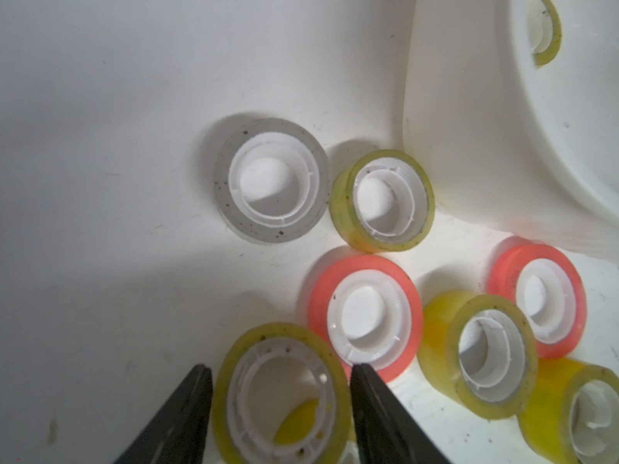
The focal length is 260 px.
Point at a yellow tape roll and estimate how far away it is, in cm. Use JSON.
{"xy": [479, 363], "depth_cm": 13.1}
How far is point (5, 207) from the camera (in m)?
0.097
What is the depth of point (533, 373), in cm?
11.6
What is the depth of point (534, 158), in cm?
6.8
